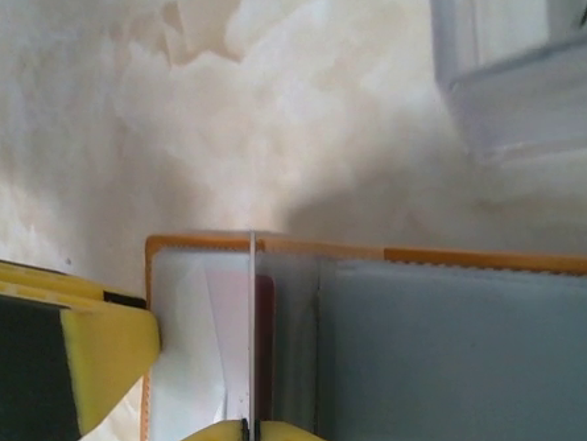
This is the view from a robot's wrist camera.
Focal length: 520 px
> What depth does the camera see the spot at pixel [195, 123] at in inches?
6.5
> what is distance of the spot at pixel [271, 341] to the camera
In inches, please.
5.1
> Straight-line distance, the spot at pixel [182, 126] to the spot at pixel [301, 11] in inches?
2.2
